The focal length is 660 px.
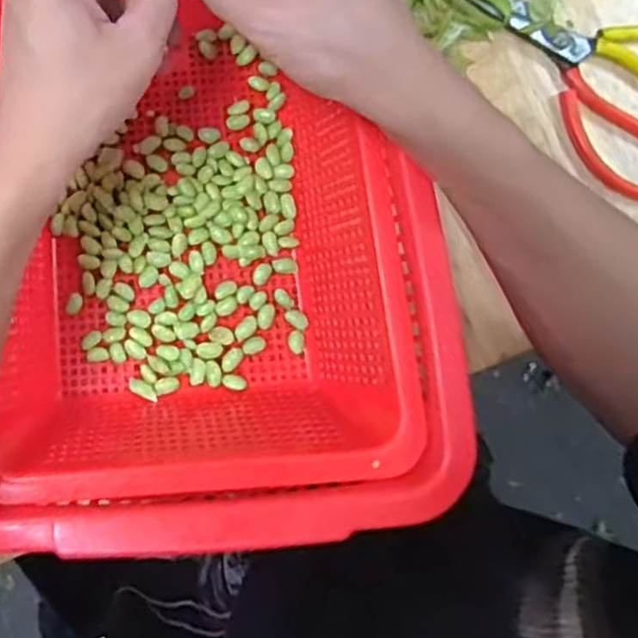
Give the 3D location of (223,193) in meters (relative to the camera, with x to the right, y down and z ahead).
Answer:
(-0.060, -0.080, 0.410)

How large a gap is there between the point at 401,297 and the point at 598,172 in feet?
0.672

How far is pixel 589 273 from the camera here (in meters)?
0.349

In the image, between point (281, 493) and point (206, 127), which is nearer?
point (281, 493)

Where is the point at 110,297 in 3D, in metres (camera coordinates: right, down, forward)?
(-0.128, -0.014, 0.395)

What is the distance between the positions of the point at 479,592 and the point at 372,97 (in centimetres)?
22.1

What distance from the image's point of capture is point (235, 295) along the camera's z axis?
411 mm

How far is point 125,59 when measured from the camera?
26.8 centimetres

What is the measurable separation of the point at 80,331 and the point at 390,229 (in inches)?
7.54

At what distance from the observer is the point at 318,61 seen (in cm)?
29.0

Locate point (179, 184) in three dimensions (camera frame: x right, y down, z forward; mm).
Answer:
(-87, -84, 400)

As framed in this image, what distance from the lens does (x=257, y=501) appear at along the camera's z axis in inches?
13.51

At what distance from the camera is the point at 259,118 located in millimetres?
416

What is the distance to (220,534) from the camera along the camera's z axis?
0.333 metres

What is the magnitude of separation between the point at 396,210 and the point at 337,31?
10.8 cm

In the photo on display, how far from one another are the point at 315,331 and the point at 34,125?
216mm

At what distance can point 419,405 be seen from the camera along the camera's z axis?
0.356 m

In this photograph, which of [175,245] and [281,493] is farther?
[175,245]

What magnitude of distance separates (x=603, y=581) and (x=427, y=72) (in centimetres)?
23.0

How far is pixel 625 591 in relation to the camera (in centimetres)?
34.4
